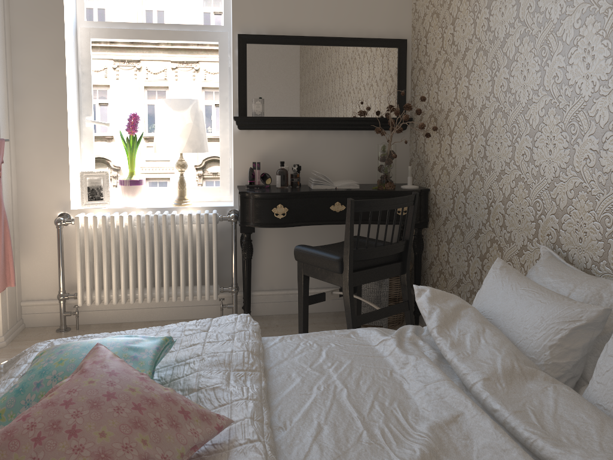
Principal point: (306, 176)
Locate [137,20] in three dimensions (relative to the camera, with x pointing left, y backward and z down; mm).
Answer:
(1074, -3354, -991)

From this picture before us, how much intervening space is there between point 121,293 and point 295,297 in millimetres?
1048

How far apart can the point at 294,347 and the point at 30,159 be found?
2.20 m

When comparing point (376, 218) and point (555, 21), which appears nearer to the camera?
point (555, 21)

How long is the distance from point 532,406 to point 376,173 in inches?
81.2

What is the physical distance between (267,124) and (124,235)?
3.46 ft

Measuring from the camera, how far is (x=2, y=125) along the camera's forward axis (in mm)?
2857

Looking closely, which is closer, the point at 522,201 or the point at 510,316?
the point at 510,316

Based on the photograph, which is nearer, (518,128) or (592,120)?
(592,120)

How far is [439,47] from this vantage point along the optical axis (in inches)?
115

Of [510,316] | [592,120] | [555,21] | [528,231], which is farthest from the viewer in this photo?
[528,231]

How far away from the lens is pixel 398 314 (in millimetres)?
3109

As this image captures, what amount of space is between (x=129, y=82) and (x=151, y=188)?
690 millimetres

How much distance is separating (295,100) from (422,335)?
6.18 ft

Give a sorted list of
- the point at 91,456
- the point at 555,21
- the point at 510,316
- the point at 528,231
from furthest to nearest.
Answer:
the point at 528,231
the point at 555,21
the point at 510,316
the point at 91,456

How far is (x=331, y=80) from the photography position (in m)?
3.28

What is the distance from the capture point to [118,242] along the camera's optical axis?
3.09 metres

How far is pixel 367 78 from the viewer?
332 centimetres

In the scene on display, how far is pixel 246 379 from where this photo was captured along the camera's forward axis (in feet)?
4.32

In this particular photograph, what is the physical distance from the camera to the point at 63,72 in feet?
9.98

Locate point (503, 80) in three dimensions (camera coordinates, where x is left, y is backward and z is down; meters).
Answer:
(-0.84, -2.26, -0.41)

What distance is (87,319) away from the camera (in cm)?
316

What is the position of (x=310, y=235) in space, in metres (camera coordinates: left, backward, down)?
(-0.02, -3.34, 0.37)
